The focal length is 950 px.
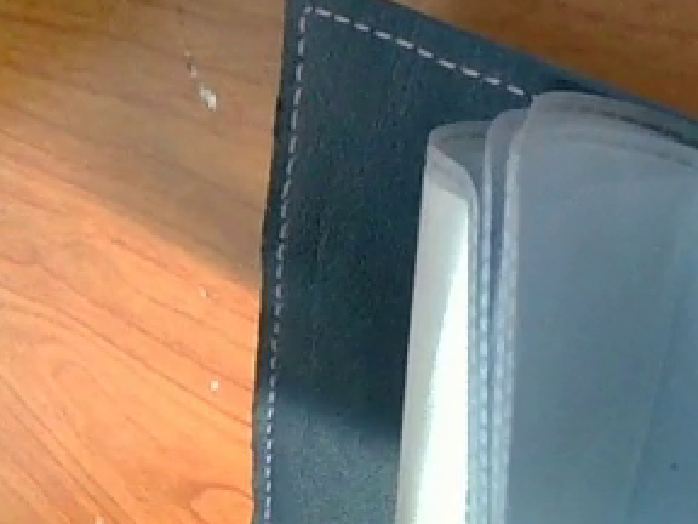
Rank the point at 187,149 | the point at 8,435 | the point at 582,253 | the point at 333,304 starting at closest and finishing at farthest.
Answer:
the point at 582,253, the point at 333,304, the point at 187,149, the point at 8,435

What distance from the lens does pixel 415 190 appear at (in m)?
0.11

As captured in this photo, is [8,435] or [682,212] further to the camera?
[8,435]

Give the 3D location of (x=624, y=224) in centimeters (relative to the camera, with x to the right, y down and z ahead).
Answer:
(2.5, -0.3, 8.3)

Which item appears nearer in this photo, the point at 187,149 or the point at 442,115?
the point at 442,115

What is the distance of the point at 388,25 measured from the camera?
10.8 centimetres

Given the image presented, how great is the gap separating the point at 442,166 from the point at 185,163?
91 mm

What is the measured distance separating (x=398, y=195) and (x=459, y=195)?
0.03 m

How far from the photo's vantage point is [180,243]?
0.564 feet

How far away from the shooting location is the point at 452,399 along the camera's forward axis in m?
0.08

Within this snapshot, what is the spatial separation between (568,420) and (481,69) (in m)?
0.04

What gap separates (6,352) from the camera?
24.2cm

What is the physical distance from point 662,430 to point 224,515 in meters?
0.11

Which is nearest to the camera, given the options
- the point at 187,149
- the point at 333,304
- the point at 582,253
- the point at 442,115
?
the point at 582,253

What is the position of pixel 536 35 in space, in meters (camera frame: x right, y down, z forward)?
(0.021, -0.025, 0.107)

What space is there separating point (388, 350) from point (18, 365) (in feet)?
0.47

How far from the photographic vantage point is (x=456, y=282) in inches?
3.22

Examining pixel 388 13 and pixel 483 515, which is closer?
pixel 483 515

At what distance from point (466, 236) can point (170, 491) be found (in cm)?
13.0

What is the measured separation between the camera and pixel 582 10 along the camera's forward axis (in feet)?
0.33

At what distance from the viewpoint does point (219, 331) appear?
168 mm

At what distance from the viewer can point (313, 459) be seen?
140mm

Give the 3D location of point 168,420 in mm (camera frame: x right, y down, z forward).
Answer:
(-34, 31, 188)
